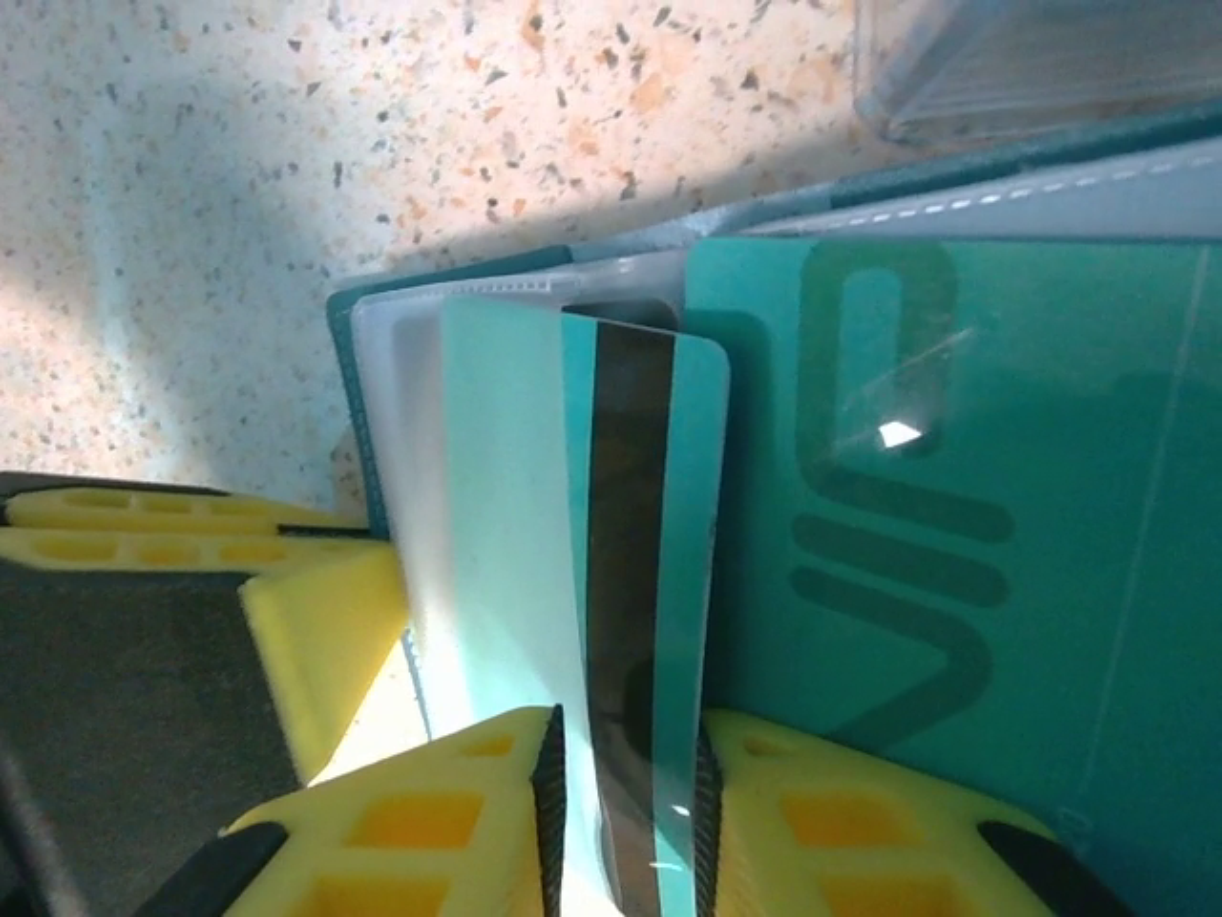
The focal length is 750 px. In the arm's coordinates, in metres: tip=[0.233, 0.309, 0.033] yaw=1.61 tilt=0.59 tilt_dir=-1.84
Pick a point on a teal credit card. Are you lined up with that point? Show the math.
Teal credit card: pixel (640, 554)
Going straight down, the gripper lands at: (631, 737)
Offset right in the picture ≈ 0.001 m
Offset up in the picture ≈ 0.025 m
Picture right, in the arm's axes = (cos(yaw), sin(yaw)) = (cos(1.61), sin(1.61)) = (-0.039, 0.999)
Picture up, in the arm's axes = (-sin(yaw), cos(yaw)) = (-0.999, -0.039)
Move = offset right * picture right + offset up * picture up = 0.001 * (-0.039, 0.999) + 0.025 * (-0.999, -0.039) = (-0.025, 0.000) m
New position = tip + move = (0.233, 0.309) + (-0.025, 0.000) = (0.208, 0.309) m
Length of the move = sqrt((-0.025)^2 + 0.000^2) = 0.025 m
Lined up (within 0.02 m)? 0.025 >= 0.02, so no
